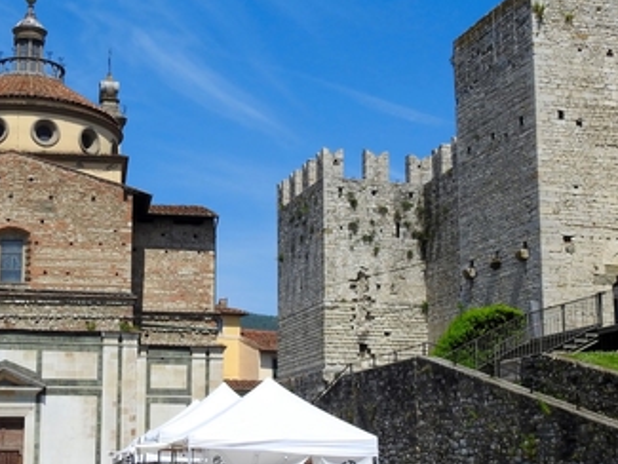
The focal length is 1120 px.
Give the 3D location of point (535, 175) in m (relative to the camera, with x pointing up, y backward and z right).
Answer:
(1.57, -32.51, 6.37)

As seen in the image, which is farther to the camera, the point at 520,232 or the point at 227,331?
the point at 227,331

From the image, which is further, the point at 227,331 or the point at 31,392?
the point at 227,331

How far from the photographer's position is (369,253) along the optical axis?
4525cm

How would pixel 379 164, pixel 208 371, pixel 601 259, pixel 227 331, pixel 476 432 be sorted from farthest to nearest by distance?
pixel 227 331 → pixel 379 164 → pixel 208 371 → pixel 601 259 → pixel 476 432

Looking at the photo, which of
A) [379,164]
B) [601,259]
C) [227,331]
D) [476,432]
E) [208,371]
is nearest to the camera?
[476,432]

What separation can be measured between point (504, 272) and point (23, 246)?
16603mm

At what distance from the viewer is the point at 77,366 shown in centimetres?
3739

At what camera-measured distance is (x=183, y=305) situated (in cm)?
4093

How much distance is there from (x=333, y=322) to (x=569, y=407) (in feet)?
78.7

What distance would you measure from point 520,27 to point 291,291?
60.8 ft

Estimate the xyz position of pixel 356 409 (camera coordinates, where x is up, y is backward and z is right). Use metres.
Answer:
(-4.89, -30.88, 1.31)

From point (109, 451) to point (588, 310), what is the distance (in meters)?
16.0

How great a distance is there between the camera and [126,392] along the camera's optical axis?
3734 cm

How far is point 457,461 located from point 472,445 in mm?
763

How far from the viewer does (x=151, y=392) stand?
126ft

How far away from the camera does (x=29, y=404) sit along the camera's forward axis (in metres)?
36.6

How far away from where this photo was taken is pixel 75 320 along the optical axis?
1492 inches

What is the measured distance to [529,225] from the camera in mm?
32638

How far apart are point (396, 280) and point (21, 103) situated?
1619cm

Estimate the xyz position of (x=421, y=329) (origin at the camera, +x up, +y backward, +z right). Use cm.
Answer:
(-388, -4470, 441)

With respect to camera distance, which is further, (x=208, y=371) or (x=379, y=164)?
(x=379, y=164)

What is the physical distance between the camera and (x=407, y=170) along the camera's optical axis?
153ft
